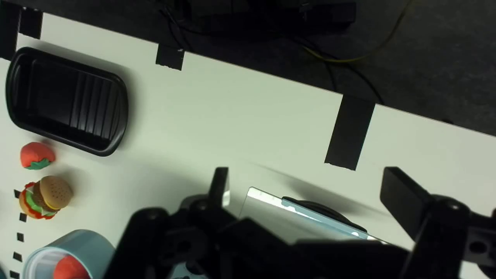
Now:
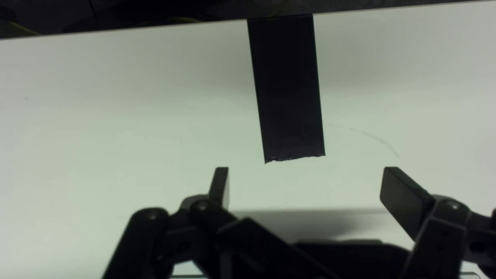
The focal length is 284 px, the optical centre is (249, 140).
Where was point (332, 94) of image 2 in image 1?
[373, 142]
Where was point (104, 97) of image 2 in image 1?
[266, 103]
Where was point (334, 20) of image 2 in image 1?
[387, 109]
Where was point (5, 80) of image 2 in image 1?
[227, 81]
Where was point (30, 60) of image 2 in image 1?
[242, 77]
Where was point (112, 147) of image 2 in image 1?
[260, 126]
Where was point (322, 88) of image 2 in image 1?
[369, 137]
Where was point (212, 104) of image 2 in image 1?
[313, 125]
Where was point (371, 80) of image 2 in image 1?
[394, 142]
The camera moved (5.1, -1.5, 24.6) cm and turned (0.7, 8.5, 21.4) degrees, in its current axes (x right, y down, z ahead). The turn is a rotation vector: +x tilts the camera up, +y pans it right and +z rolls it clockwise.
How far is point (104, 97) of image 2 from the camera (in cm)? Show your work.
Same point in image 1: (266, 103)
Lens distortion: small
Without the rotation = (266, 103) rotated by (-0.7, -8.5, -21.4) degrees = (211, 110)
Disparity in x = 211 − 104 = 107 px
Pixels from centre = 211 − 249 = -38 px
Depth = (focal length × move right − pixels from centre × move ahead) ÷ disparity = (284 × 5.1 − (-38) × 24.6) ÷ 107 = (1448.4 − (-934.8)) ÷ 107 = 2383.2 ÷ 107 = 22.3 cm
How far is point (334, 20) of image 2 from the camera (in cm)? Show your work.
Same point in image 1: (387, 109)
Lens distortion: small
Without the rotation = (387, 109) rotated by (-0.7, -8.5, -21.4) degrees = (320, 76)
Disparity in y = 76 − 20 = 56 px
Pixels from centre = 76 − 140 = -64 px
Depth = (focal length × move down − pixels from centre × move ahead) ÷ disparity = (284 × (-1.5) − (-64) × 24.6) ÷ 56 = (-426 − (-1574.4)) ÷ 56 = 1148.4 ÷ 56 = 20.5 cm
